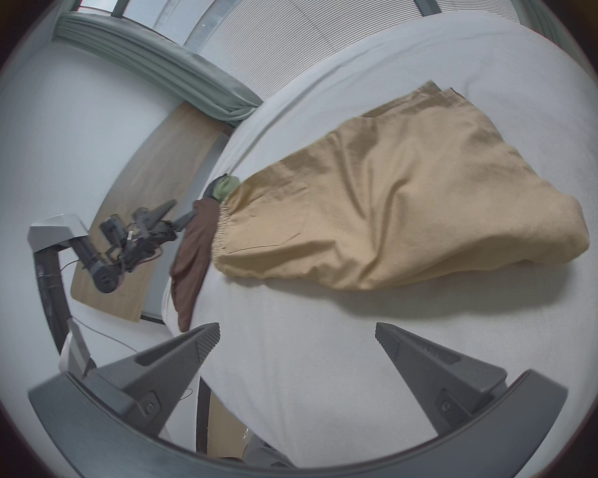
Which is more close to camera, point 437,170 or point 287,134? Point 437,170 is closer.
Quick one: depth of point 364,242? Depth: 13.7 cm.
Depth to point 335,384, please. 12.4 cm.
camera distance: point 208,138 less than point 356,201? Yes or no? no
